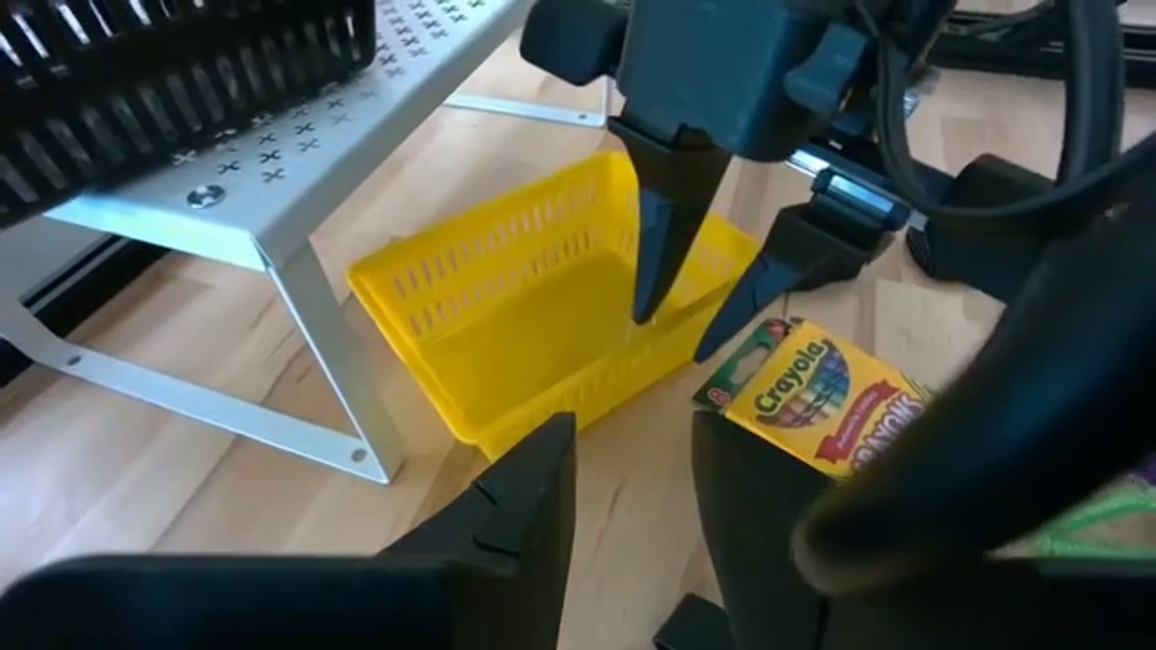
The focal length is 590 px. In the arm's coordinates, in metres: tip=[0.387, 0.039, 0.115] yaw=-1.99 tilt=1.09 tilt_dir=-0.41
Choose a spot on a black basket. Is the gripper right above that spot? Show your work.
Black basket: at (138, 78)
Where the gripper would land: (621, 629)
Error right in the picture ≈ -0.122 m
Error up in the picture ≈ 0.086 m
Picture right, in the arm's axes = (cos(yaw), sin(yaw)) = (cos(-1.99), sin(-1.99)) = (-0.407, -0.913)
Picture up, in the arm's axes = (-sin(yaw), cos(yaw)) = (0.913, -0.407)
Move = error right × picture right + error up × picture up = -0.122 × (-0.407, -0.913) + 0.086 × (0.913, -0.407) = (0.128, 0.076) m
New position = tip + move = (0.387, 0.039) + (0.128, 0.076) = (0.515, 0.115) m
Distance to move = √(0.128² + 0.076²) = 0.149 m
Lined up (within 0.02 m)? 0.149 ≥ 0.02, so no
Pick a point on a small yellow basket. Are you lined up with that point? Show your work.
Small yellow basket: at (495, 297)
Where the gripper would land: (621, 629)
Error right in the picture ≈ -0.058 m
Error up in the picture ≈ 0.160 m
Picture right, in the arm's axes = (cos(yaw), sin(yaw)) = (cos(-1.99), sin(-1.99)) = (-0.407, -0.913)
Picture up, in the arm's axes = (-sin(yaw), cos(yaw)) = (0.913, -0.407)
Move = error right × picture right + error up × picture up = -0.058 × (-0.407, -0.913) + 0.160 × (0.913, -0.407) = (0.170, -0.012) m
New position = tip + move = (0.387, 0.039) + (0.170, -0.012) = (0.557, 0.027) m
Distance to move = √(0.170² + (-0.012)²) = 0.170 m
Lined up (within 0.02 m)? 0.170 ≥ 0.02, so no
